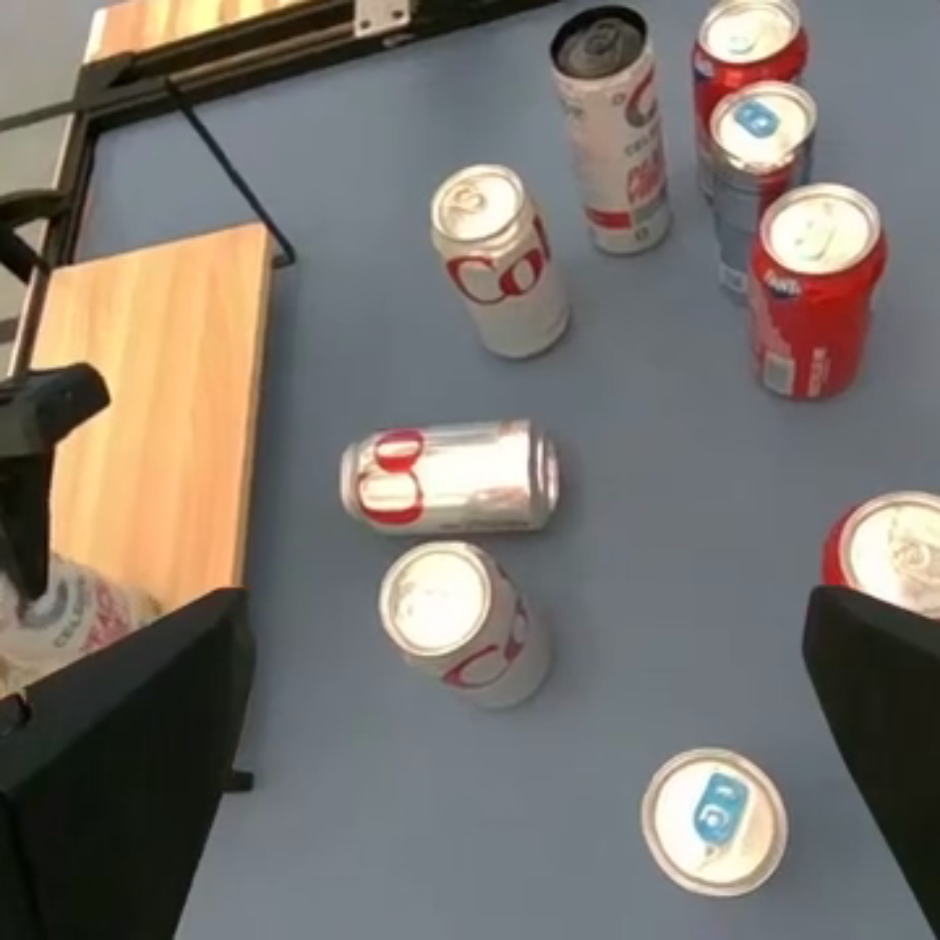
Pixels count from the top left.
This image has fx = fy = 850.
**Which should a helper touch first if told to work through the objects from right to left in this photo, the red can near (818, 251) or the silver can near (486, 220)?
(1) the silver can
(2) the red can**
(2) the red can

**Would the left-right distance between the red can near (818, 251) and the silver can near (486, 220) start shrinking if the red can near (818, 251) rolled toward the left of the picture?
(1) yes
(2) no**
(1) yes

